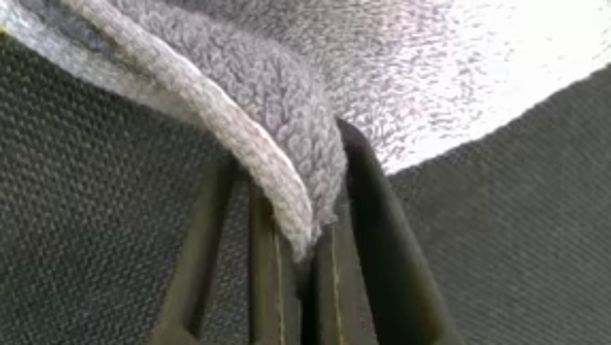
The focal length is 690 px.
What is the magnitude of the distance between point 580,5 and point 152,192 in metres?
0.107

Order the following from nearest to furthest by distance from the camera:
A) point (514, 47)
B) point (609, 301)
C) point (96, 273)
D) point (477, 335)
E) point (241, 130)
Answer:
point (241, 130)
point (96, 273)
point (514, 47)
point (477, 335)
point (609, 301)

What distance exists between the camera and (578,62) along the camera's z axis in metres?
0.174

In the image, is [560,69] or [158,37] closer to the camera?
[158,37]

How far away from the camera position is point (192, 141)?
0.409 feet

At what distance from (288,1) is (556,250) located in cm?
10.9

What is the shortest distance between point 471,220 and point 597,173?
0.043 meters

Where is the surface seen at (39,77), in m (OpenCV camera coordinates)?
(-0.044, -0.016, 0.109)

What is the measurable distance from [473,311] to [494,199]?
0.030 meters

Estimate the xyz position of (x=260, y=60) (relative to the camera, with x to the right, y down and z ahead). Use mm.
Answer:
(-8, -18, 113)

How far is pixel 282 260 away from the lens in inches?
3.71

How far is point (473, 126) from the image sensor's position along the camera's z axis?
0.162m

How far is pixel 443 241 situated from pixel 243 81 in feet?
0.264

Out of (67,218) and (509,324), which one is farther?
(509,324)

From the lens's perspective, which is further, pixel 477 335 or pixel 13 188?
pixel 477 335

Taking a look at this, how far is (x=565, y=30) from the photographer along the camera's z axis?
0.548 ft

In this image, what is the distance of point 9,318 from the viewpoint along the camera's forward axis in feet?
0.380

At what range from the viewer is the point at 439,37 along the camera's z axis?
0.480 feet

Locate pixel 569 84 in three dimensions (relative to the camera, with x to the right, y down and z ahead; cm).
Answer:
(6.2, -2.1, 17.6)

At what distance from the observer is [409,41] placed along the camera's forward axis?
0.466ft

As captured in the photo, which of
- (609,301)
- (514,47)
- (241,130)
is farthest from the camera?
(609,301)

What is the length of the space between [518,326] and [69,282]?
123mm

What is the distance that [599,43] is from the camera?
175 millimetres
